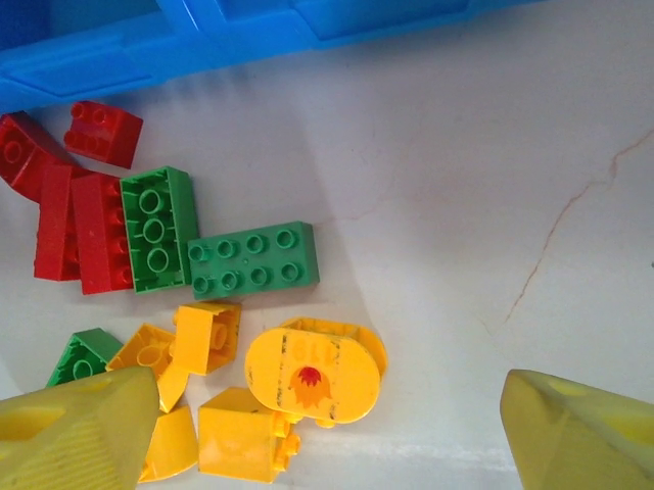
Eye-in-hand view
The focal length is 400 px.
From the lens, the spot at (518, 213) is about 7.3 in away.
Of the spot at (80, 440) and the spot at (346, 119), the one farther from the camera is the spot at (346, 119).
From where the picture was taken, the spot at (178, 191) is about 8.4 in away.
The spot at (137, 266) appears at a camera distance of 8.4 in.
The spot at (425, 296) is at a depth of 7.7 in.
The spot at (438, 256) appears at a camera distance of 7.7 in.
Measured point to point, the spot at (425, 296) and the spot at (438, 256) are 0.8 in apart.
